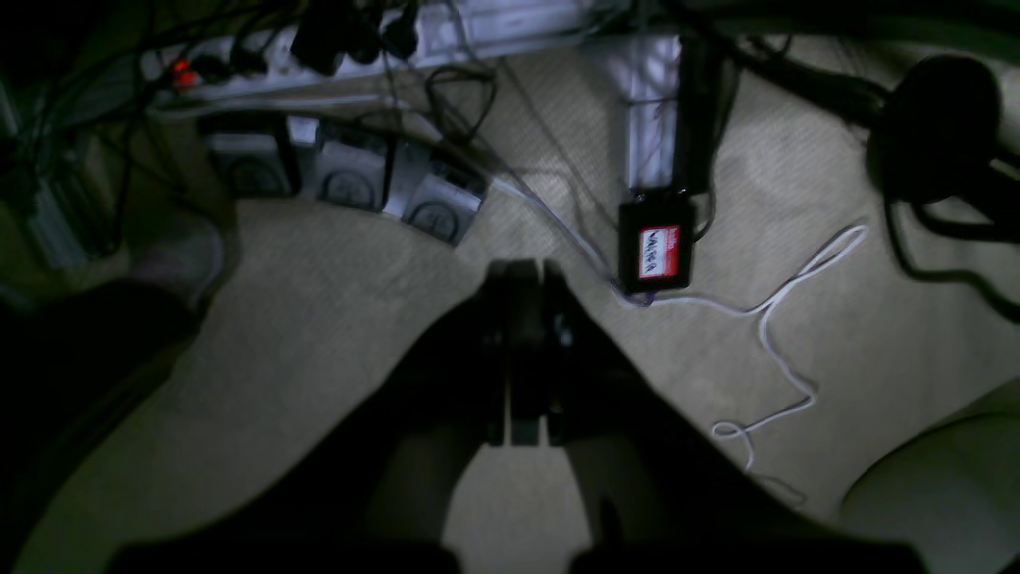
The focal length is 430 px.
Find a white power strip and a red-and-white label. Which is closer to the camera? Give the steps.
White power strip: pixel (427, 37), depth: about 46.8 cm
Red-and-white label: pixel (655, 247), depth: about 61.1 cm
Comparison: 46.8 < 61.1
Answer: white power strip
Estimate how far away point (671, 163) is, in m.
0.575
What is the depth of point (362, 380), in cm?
86.3
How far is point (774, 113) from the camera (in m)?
0.629
